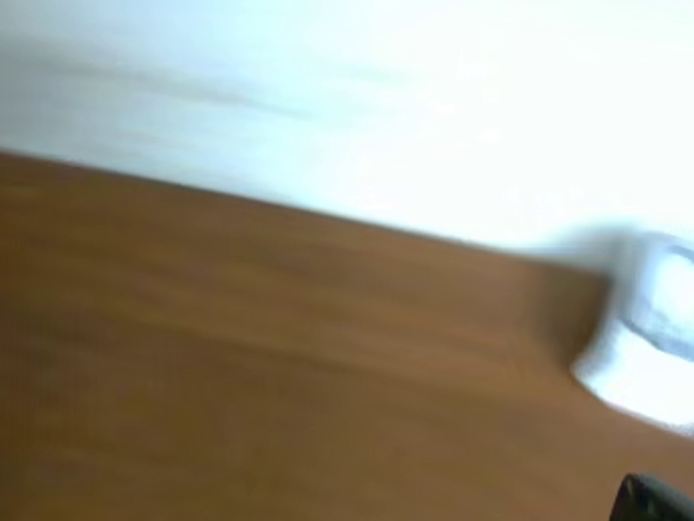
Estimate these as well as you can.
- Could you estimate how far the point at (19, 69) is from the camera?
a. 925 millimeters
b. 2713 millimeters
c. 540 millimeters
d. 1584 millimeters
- c
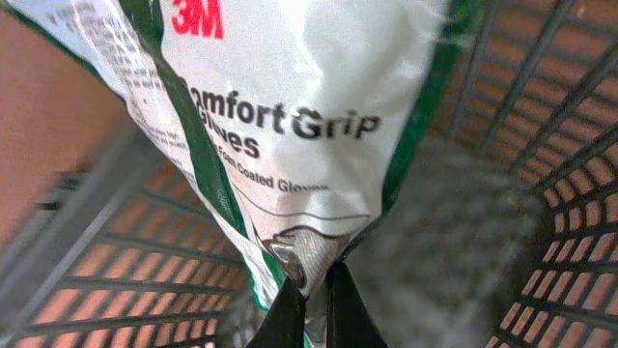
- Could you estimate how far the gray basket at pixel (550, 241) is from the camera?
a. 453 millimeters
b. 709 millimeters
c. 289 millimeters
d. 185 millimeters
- c
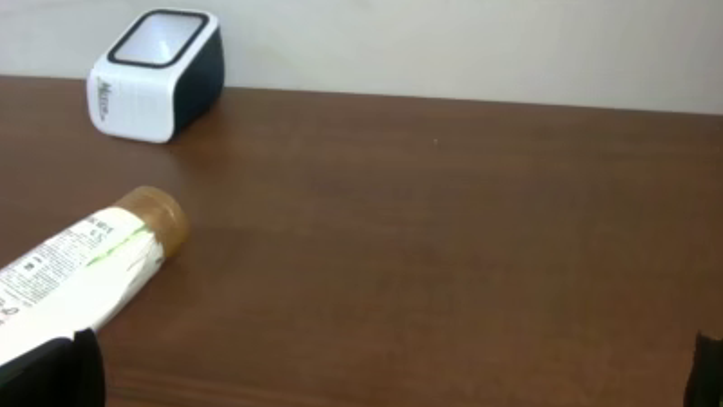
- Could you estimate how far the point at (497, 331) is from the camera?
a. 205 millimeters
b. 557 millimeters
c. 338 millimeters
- c
